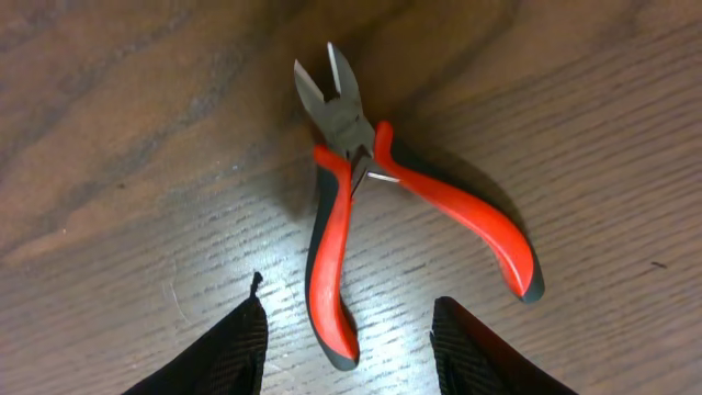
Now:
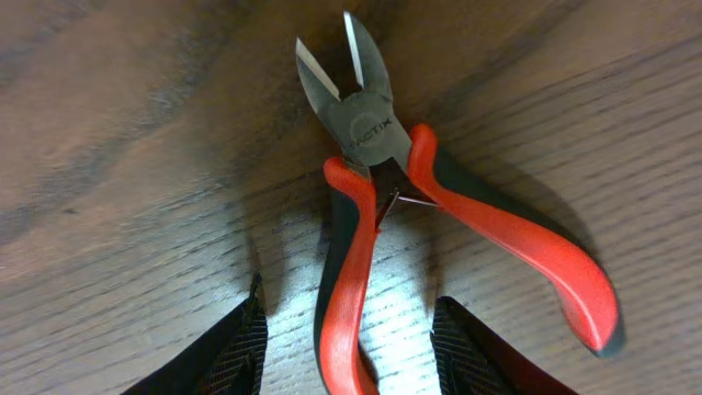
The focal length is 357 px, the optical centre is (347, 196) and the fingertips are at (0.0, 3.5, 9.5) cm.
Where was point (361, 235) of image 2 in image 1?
[339, 203]
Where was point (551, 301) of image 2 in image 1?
[491, 263]
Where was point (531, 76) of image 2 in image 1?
[463, 89]
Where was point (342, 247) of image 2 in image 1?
[325, 214]
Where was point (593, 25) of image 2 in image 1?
[505, 53]
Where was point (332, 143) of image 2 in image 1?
[319, 134]
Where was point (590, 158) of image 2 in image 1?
[511, 149]
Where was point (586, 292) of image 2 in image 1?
[516, 255]
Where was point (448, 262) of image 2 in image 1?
[408, 229]
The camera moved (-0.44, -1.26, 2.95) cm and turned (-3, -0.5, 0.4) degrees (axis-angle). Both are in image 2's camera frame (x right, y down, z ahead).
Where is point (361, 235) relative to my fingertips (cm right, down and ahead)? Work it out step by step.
Match in image 1: (339, 203)
Lens distortion: small
Without the rotation = (339, 203) rotated by (3, 0.5, -0.4) degrees = (342, 184)
Shift in y = 184 - 235 = -51 px
Pixels from centre = 184 - 196 = -12 px
Depth = (focal length * move down - pixels from centre * move ahead) / shift = (357 * (-1.26) - (-12) * 2.95) / (-51) = (-449.82 - (-35.4)) / (-51) = -414.42 / (-51) = 8.1 cm
Right of the camera = (x - centre x) * depth / focal length = (361 - 347) * 8.1 / 357 = 0.3 cm
Down from the camera = (y - centre y) * depth / focal length = (235 - 196) * 8.1 / 357 = 0.9 cm
Offset = (right, down, depth) - fingertips = (0.3, 0.9, 8.1) - (0.0, 3.5, 9.5) = (0.3, -2.6, -1.4) cm
Between the fingers? no
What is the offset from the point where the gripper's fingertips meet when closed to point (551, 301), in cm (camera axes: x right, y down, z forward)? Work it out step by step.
Match in image 1: (491, 263)
Lens distortion: small
Without the rotation = (491, 263) rotated by (3, 0.5, -0.4) degrees = (494, 243)
Shift in y = 243 - 301 = -58 px
Pixels from centre = 243 - 196 = 47 px
Depth = (focal length * move down - pixels from centre * move ahead) / shift = (357 * (-1.26) - 47 * 2.95) / (-58) = (-449.82 - 138.65) / (-58) = -588.47 / (-58) = 10.1 cm
Right of the camera = (x - centre x) * depth / focal length = (551 - 347) * 10.1 / 357 = 5.8 cm
Down from the camera = (y - centre y) * depth / focal length = (301 - 196) * 10.1 / 357 = 3.0 cm
Offset = (right, down, depth) - fingertips = (5.8, 3.0, 10.1) - (0.0, 3.5, 9.5) = (5.8, -0.5, 0.6) cm
Between the fingers? no
